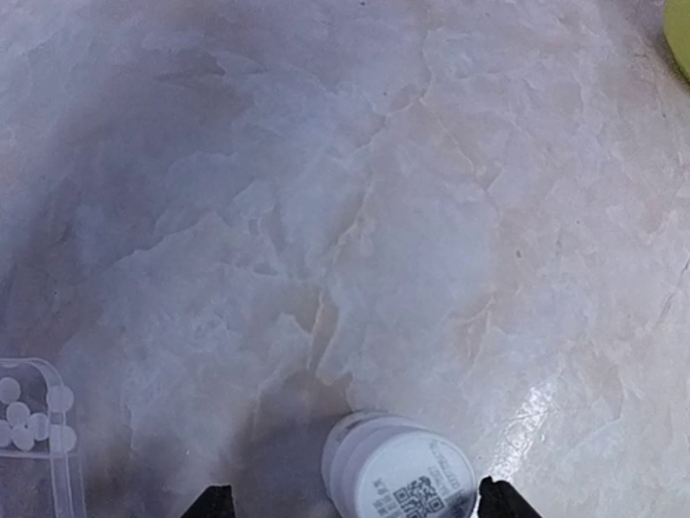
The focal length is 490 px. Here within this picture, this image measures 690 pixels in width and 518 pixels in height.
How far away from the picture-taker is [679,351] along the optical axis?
0.518 feet

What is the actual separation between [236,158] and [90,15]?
0.355 feet

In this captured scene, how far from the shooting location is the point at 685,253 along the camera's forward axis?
0.175 metres

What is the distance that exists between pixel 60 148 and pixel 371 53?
127 millimetres

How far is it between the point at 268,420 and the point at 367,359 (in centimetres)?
3.4

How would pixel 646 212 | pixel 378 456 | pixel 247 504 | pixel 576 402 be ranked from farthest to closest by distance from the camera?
pixel 646 212, pixel 576 402, pixel 247 504, pixel 378 456

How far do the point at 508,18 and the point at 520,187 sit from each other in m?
0.098

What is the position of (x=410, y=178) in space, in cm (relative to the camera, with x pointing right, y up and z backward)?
(2.3, 2.8, -16.7)

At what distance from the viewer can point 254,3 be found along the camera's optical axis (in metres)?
0.190

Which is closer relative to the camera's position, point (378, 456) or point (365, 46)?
point (378, 456)

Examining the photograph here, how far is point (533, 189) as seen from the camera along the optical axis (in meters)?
0.173

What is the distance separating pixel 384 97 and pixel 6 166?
0.481ft

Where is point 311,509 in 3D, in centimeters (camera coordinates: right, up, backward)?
(-1.0, -7.1, -12.6)

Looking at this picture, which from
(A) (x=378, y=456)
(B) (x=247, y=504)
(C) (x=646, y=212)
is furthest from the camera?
(C) (x=646, y=212)

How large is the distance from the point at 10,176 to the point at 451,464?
6.74 inches

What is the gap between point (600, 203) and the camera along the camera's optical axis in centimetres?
17.6

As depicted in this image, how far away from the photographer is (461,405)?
142 mm

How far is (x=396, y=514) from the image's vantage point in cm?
8.3

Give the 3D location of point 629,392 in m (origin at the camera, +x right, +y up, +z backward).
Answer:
(0.102, -0.048, -0.150)

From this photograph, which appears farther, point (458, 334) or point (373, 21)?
point (373, 21)

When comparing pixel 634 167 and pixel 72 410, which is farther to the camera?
pixel 634 167

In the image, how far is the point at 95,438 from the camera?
0.124 meters

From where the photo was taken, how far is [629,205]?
17.8 centimetres
